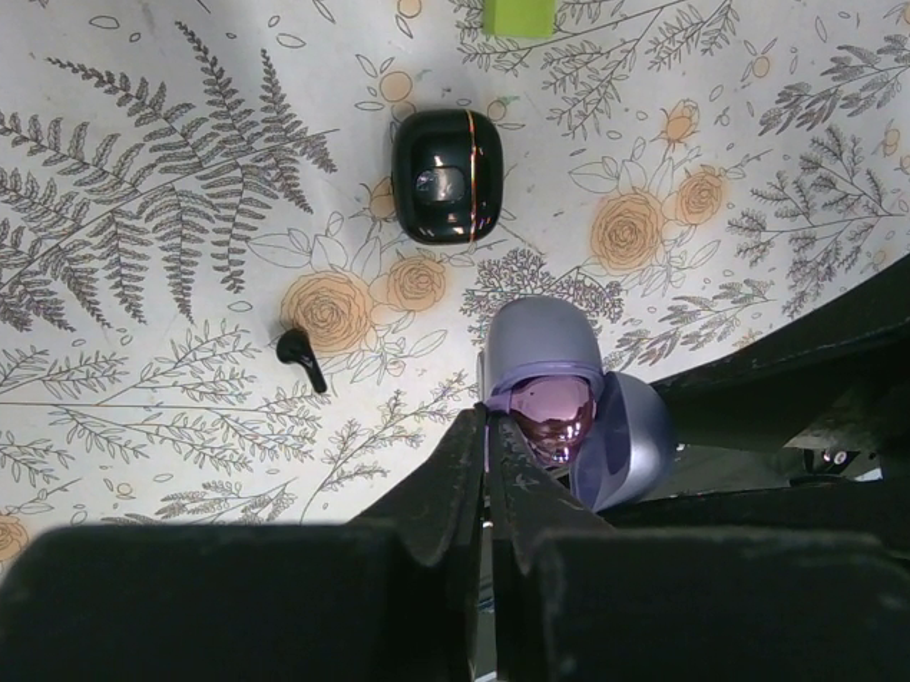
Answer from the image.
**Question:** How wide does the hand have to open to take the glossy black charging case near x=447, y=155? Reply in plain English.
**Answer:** Best guess: 44 millimetres.

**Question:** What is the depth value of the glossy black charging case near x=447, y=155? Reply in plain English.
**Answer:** Somewhere near 236 millimetres.

